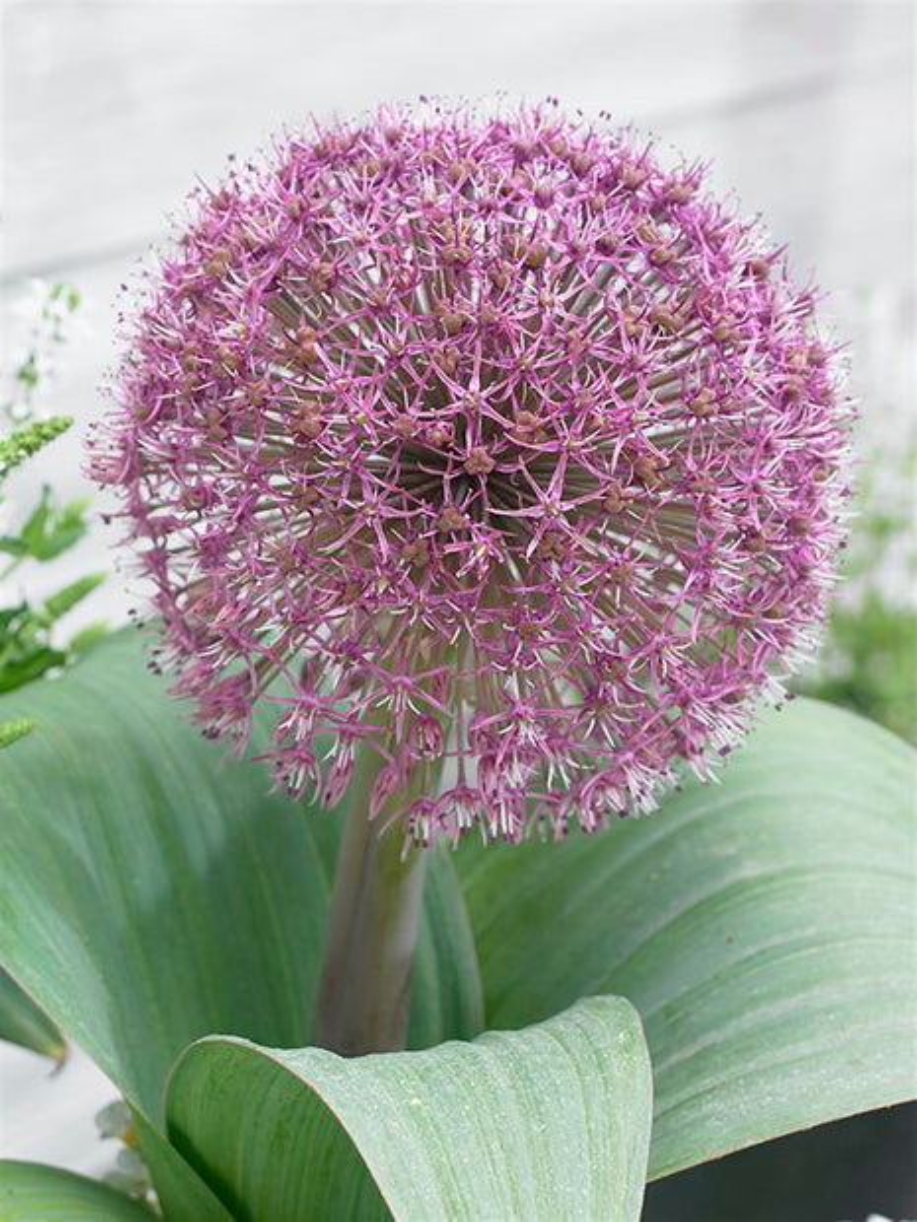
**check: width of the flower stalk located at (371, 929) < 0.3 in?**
No.

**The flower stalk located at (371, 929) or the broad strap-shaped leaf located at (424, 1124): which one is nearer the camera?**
Weighing the flower stalk located at (371, 929) against the broad strap-shaped leaf located at (424, 1124) for camera distance, the nearer is the broad strap-shaped leaf.

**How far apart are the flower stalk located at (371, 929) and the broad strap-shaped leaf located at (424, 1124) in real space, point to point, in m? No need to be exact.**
The distance from the flower stalk located at (371, 929) to the broad strap-shaped leaf located at (424, 1124) is 0.09 m.

